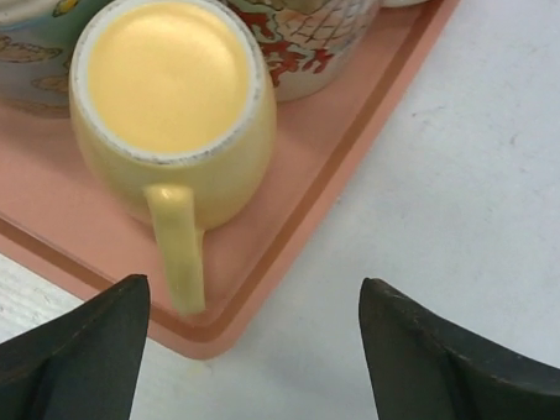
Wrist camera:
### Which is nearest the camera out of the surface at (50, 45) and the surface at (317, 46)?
The surface at (50, 45) sits closer.

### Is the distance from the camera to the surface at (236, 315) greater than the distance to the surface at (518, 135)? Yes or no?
no

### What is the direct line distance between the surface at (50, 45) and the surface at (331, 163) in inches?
About 5.6 inches, straight-line.

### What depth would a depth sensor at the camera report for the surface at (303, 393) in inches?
Somewhere near 10.3 inches.

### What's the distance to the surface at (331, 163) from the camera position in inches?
I'd estimate 9.9 inches.

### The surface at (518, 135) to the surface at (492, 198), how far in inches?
1.7 inches or so.

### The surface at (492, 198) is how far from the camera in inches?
Depth: 11.5 inches.

